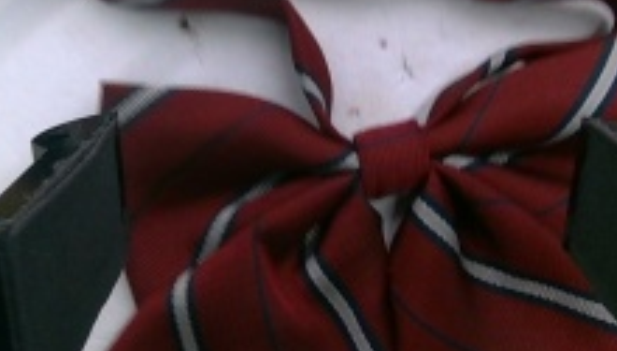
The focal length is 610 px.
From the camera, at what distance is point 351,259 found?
0.13m

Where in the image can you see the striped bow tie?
(394, 259)

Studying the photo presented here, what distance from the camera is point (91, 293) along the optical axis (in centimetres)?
8.6

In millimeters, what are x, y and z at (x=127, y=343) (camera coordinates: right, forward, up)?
(-38, 131, -36)

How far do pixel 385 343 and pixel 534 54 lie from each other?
74mm

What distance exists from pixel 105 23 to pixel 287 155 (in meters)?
0.07

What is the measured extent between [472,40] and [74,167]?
0.11 meters

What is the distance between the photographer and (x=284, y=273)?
0.13 meters

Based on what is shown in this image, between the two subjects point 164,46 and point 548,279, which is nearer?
point 548,279

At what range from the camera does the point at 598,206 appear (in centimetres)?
9.3

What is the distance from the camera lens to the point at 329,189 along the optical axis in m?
0.13

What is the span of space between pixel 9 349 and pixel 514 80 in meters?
0.11

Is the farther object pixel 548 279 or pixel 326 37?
pixel 326 37

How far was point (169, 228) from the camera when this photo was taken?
0.456 ft

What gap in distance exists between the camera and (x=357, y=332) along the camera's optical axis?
135mm

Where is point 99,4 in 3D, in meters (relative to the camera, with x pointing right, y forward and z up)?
(-0.056, 0.158, 0.046)

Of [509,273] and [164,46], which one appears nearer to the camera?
[509,273]

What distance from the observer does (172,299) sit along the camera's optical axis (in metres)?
0.13
